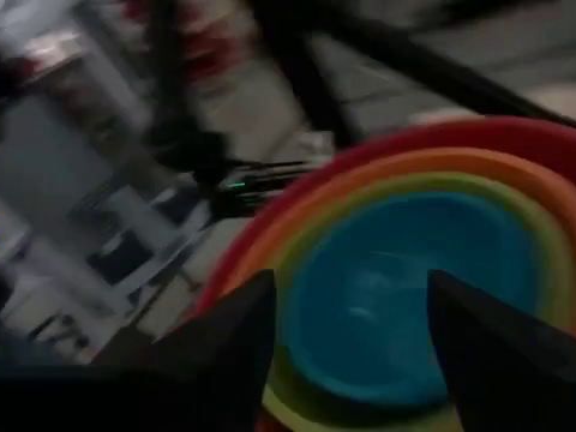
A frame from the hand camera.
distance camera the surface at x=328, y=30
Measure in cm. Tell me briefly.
Estimated at 28.1 centimetres.
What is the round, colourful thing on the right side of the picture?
It looks like a stack of nested bowls in different colours.
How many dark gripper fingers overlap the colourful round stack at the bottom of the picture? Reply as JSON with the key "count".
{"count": 2}
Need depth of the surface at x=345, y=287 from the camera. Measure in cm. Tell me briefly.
Maybe 22.8 centimetres.
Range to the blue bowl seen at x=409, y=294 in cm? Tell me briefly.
Estimated at 21.5 centimetres.
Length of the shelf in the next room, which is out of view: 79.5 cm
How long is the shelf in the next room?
The shelf in the next room is 79.5 cm long.
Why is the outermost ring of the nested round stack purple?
It's red, not purple.
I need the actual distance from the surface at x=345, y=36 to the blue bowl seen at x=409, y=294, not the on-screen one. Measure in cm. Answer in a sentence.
It comes to 18.6 centimetres.
